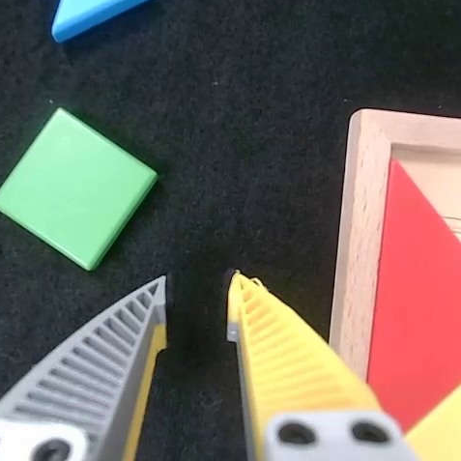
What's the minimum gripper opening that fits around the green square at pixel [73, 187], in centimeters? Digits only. 3
